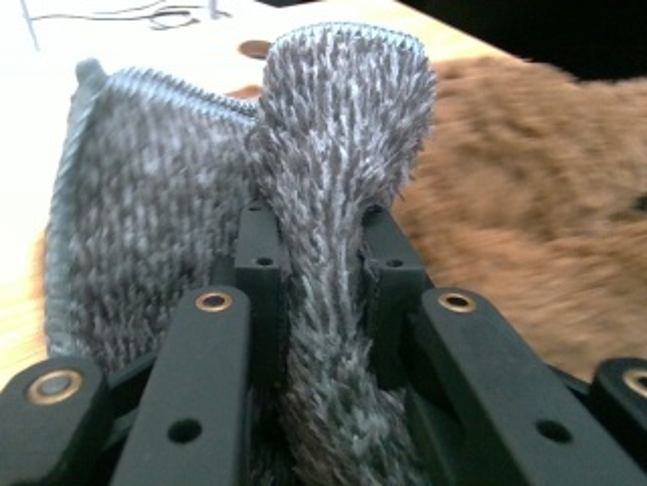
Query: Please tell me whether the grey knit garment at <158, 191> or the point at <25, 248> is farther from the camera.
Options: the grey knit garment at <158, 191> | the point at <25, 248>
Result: the point at <25, 248>
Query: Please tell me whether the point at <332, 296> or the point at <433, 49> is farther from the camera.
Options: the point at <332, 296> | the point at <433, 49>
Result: the point at <433, 49>
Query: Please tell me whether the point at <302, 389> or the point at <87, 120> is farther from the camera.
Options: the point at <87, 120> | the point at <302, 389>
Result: the point at <87, 120>
